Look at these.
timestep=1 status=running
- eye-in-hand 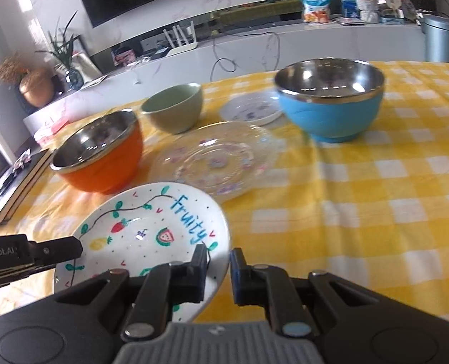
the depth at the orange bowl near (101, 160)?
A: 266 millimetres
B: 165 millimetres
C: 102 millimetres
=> A
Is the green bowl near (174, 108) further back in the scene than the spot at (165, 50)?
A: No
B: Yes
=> A
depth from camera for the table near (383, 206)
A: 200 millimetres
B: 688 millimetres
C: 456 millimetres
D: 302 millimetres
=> A
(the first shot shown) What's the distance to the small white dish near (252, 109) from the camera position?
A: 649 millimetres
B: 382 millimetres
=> B
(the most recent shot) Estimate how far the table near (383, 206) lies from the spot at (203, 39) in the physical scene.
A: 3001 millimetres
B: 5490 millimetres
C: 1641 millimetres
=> C
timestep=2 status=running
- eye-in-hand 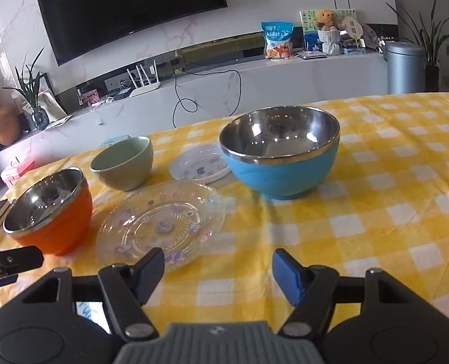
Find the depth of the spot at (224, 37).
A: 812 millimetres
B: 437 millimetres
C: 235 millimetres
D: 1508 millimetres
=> D
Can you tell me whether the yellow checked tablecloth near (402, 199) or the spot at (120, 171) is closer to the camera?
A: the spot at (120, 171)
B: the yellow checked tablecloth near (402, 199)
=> B
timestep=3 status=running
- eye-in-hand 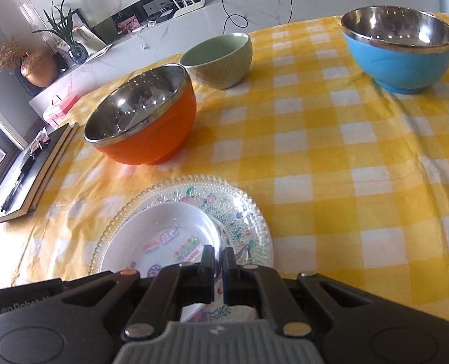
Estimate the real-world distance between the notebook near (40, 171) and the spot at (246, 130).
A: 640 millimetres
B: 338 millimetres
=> B
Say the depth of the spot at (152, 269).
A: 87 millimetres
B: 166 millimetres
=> B
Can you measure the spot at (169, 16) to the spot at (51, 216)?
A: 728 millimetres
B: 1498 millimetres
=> B
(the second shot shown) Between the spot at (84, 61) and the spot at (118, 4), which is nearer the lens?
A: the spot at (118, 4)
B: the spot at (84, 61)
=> A
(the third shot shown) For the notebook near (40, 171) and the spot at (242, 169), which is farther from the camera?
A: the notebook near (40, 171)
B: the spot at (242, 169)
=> A
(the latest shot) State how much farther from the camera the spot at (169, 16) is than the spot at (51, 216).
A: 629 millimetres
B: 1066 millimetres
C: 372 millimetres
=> B
